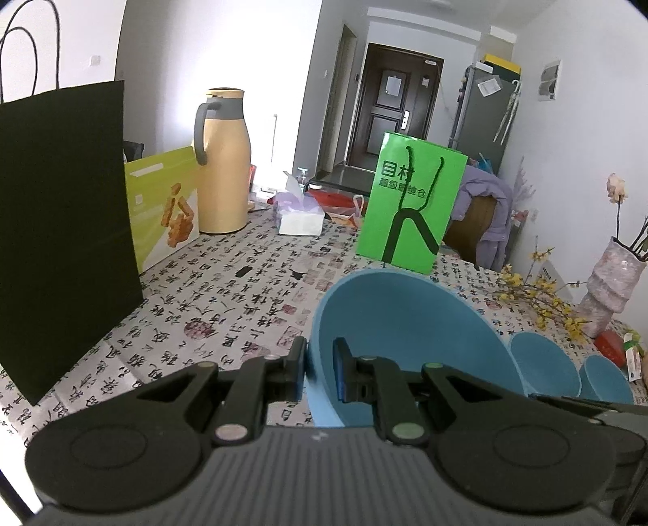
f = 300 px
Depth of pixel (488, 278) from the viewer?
approximately 28.4 inches
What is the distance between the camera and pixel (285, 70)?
approximately 98.9 inches
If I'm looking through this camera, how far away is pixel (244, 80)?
approximately 104.6 inches
